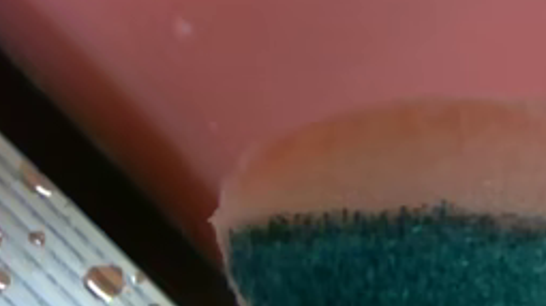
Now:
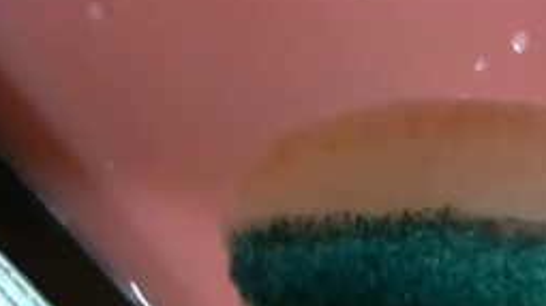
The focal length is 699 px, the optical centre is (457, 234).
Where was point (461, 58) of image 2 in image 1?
out of view
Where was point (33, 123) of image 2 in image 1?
[73, 59]
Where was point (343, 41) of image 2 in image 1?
out of view
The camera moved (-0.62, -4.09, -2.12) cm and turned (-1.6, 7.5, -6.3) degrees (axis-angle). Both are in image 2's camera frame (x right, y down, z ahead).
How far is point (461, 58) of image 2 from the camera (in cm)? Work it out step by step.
Same point in image 1: out of view, so can't triangulate
Estimated depth ≈ 25.2 cm
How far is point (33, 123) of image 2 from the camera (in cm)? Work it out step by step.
Same point in image 1: (73, 59)
Lens distortion: small
Corrected for the turn = (73, 59) rotated by (1.6, -7.5, 6.3) degrees = (-34, -28)
Parallax in y = -28 − 123 = -151 px
Pixels from centre = -28 − 234 = -262 px
Depth = (focal length × move down − pixels from centre × move ahead) ÷ parallax = (699 × (-4.09) − (-262) × (-2.12)) ÷ (-151) = (-2858.91 − 555.44) ÷ (-151) = -3414.35 ÷ (-151) = 22.6 cm
